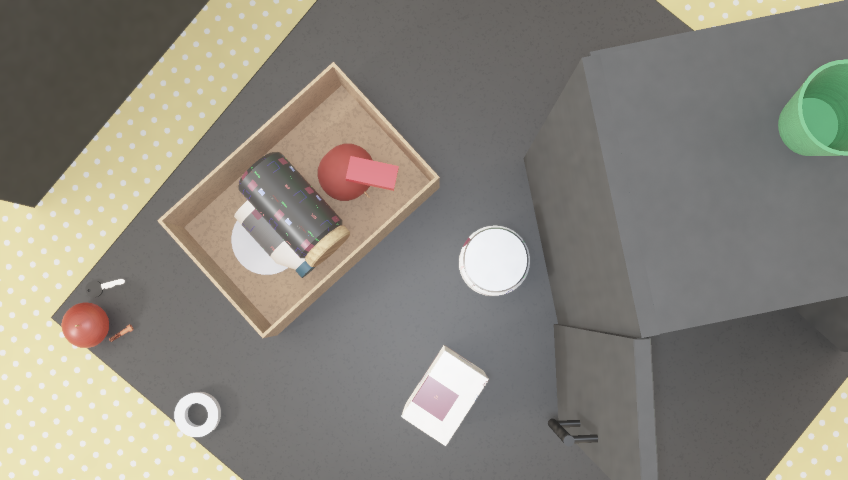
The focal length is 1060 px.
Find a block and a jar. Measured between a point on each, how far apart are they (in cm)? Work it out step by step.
Block: at (372, 173), depth ≈ 136.5 cm
Jar: at (494, 261), depth ≈ 134.5 cm
Difference across the image ≈ 19.2 cm
Depth difference = 136.5 − 134.5 = 2.0 cm
Distance = √(difference across the image² + depth difference²) = √(19.2² + 2.0²) = 19.3 cm
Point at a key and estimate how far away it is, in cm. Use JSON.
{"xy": [99, 287], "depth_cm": 145.6}
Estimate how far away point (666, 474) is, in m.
1.43
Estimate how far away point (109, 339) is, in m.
1.45
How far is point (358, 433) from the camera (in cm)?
144.3
